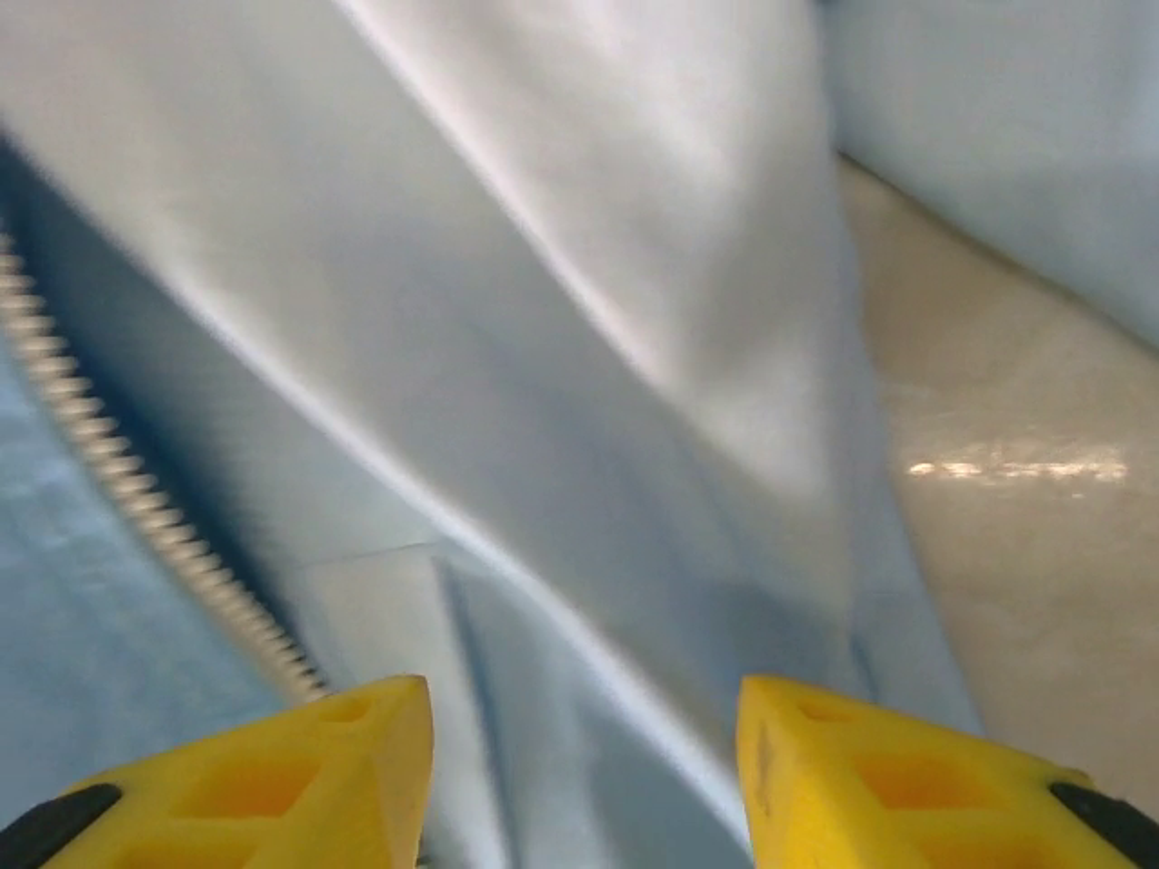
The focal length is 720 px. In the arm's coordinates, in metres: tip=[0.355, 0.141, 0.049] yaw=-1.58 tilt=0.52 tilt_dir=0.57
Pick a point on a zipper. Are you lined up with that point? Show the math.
Zipper: at (91, 429)
Going straight down, the gripper lands at: (617, 667)
Offset right in the image ≈ -0.085 m
Offset up in the image ≈ 0.037 m
Image right, in the arm's axes = (cos(yaw), sin(yaw)) = (cos(-1.58), sin(-1.58)) = (-0.009, -1.000)
Image up, in the arm's axes = (-sin(yaw), cos(yaw)) = (1.000, -0.009)
Move = offset right × image right + offset up × image up = -0.085 × (-0.009, -1.000) + 0.037 × (1.000, -0.009) = (0.038, 0.085) m
Goal = tip + move = (0.355, 0.141) + (0.038, 0.085) = (0.393, 0.226) m
Distance to move = √(0.038² + 0.085²) = 0.093 m
Lined up (within 0.02 m)? 0.093 ≥ 0.02, so no
